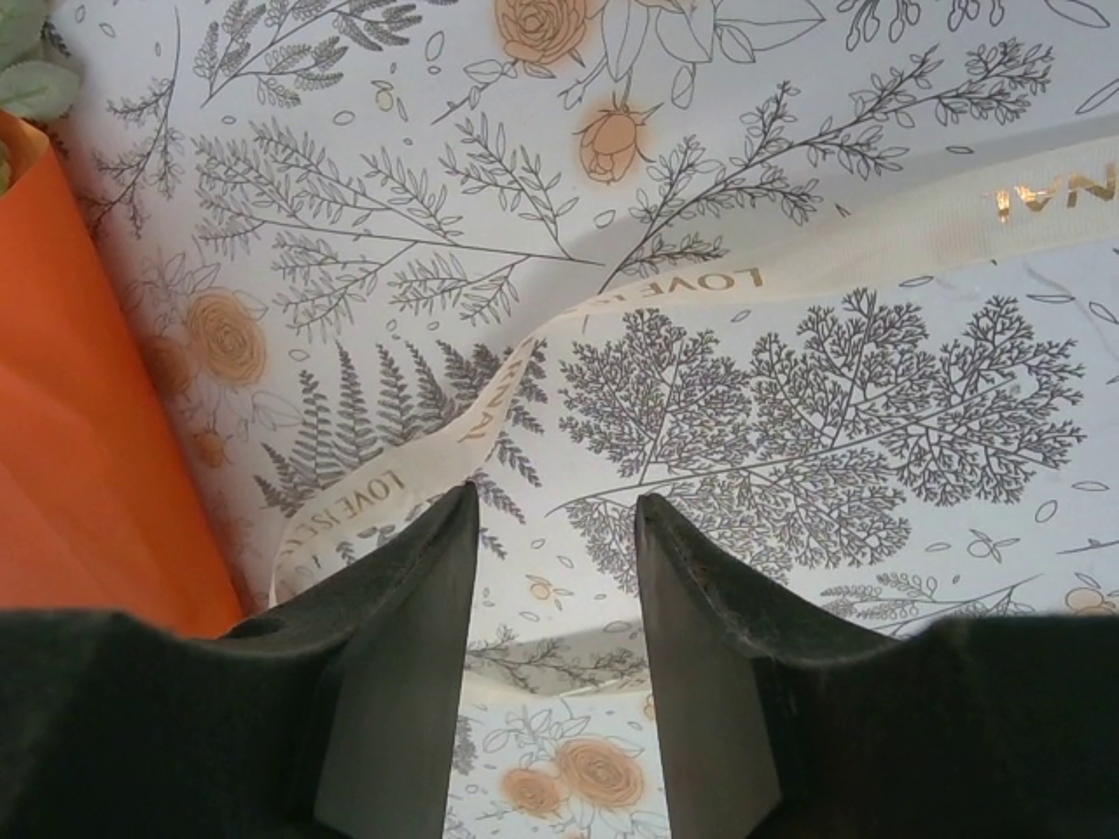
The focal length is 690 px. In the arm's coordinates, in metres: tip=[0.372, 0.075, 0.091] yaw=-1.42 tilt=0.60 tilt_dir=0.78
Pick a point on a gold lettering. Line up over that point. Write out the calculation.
Gold lettering: at (1049, 193)
Going straight down, the gripper lands at: (652, 390)
Error right in the image ≈ 0.093 m
Error up in the image ≈ 0.063 m
Image right, in the arm's axes = (cos(yaw), sin(yaw)) = (cos(-1.42), sin(-1.42)) = (0.150, -0.989)
Image up, in the arm's axes = (-sin(yaw), cos(yaw)) = (0.989, 0.150)
Move = error right × image right + error up × image up = 0.093 × (0.150, -0.989) + 0.063 × (0.989, 0.150) = (0.076, -0.083) m
New position = tip + move = (0.372, 0.075) + (0.076, -0.083) = (0.448, -0.008) m
Distance to move = √(0.076² + (-0.083)²) = 0.113 m
Lined up to begin with (within 0.02 m)? 0.113 ≥ 0.02, so no
